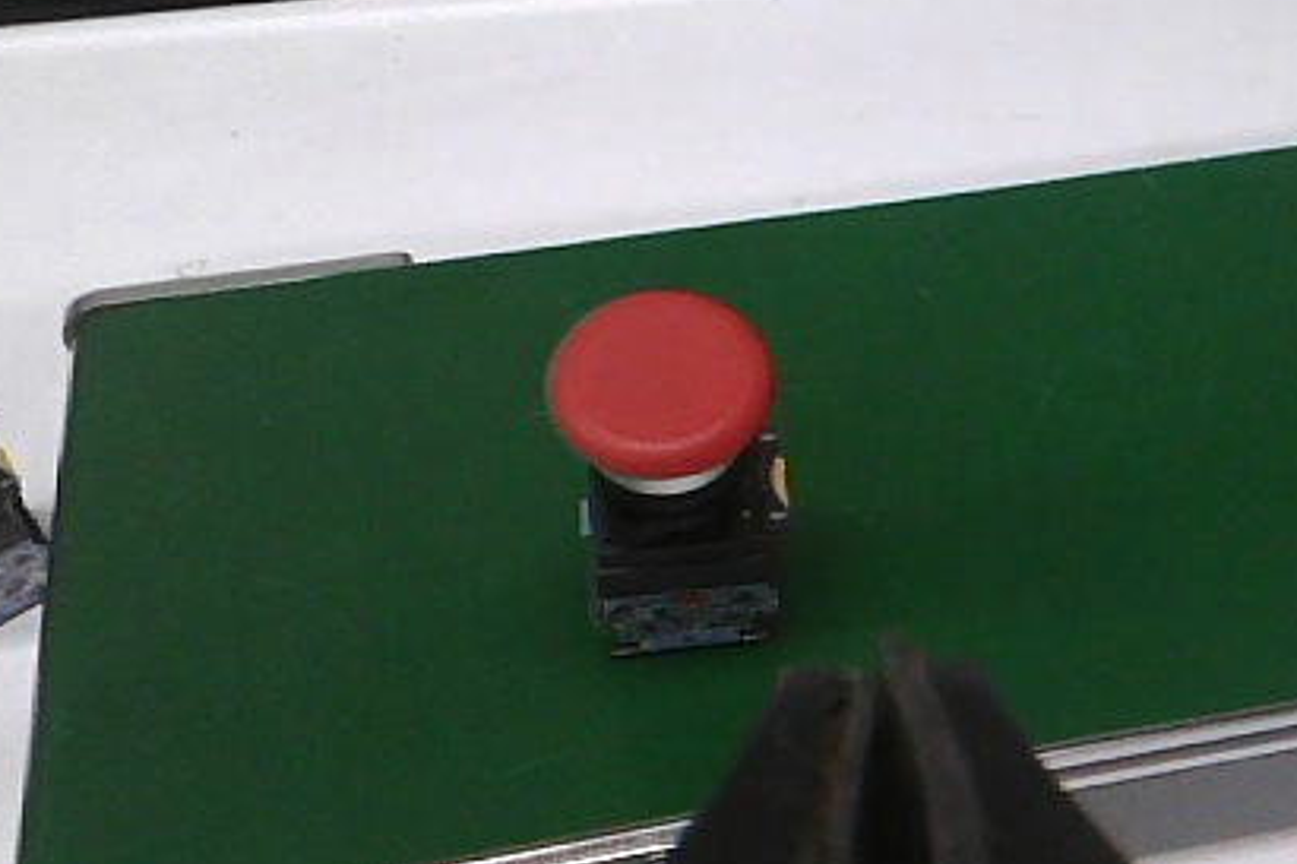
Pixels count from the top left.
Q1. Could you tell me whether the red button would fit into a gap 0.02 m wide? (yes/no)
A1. No

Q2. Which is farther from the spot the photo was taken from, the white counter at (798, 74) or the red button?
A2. white counter

